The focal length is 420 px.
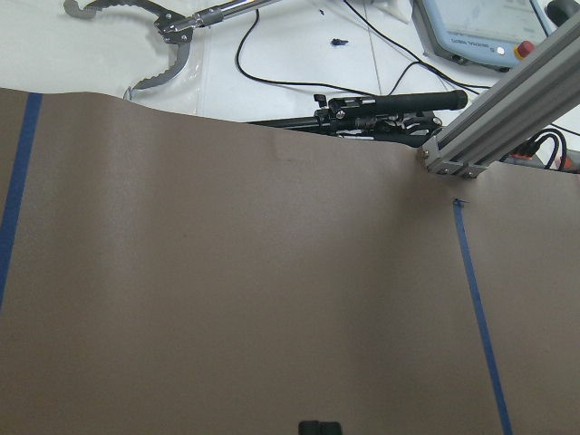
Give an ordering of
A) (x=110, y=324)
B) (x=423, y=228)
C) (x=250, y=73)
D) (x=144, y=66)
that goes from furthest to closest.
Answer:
(x=250, y=73), (x=144, y=66), (x=423, y=228), (x=110, y=324)

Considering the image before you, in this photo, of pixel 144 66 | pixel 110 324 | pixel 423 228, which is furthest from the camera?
pixel 144 66

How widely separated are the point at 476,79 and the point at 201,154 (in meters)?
0.561

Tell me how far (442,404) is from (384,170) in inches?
8.72

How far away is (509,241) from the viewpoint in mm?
454

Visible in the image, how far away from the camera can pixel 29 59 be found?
0.458 meters

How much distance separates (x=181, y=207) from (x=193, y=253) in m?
0.040

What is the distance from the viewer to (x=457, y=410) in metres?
0.355

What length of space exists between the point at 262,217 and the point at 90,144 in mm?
150

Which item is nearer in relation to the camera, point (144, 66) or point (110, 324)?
point (110, 324)

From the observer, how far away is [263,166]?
1.262 feet

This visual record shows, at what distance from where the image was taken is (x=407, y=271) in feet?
1.292

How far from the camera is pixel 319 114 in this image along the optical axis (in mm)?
524

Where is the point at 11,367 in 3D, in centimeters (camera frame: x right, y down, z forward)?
(-17.6, 9.3, 26.4)

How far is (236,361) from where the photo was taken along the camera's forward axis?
31.2 cm

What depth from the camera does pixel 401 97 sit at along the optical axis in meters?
0.540

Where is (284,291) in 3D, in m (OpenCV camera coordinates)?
(-0.005, 0.059, 0.345)

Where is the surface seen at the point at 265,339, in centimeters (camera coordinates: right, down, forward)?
(-2.0, 9.2, 32.5)

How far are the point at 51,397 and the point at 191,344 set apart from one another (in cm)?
9.2

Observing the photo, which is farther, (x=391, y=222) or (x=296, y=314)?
(x=391, y=222)

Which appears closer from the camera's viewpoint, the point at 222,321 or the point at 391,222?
the point at 222,321

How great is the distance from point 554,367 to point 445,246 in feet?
0.511

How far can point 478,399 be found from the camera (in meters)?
0.366
